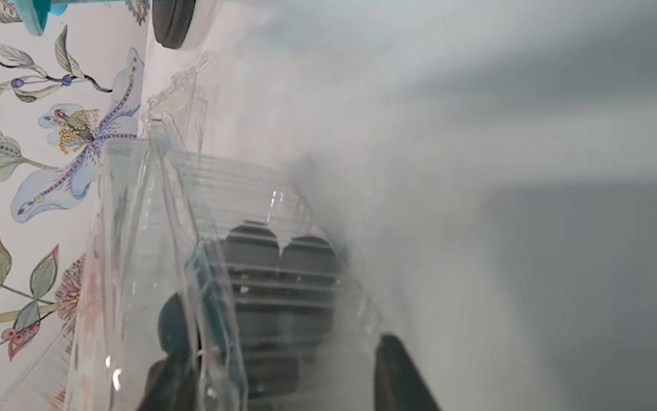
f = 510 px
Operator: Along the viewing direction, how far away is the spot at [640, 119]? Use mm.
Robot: 89 millimeters.
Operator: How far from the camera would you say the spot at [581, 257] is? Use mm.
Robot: 101 millimeters.
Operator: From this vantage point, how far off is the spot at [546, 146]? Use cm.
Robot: 10.5 centimeters.
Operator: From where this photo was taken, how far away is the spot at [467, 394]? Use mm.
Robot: 127 millimeters.
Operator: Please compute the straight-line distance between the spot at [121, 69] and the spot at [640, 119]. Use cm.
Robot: 66.2 centimeters.
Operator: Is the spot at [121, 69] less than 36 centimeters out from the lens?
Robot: No.
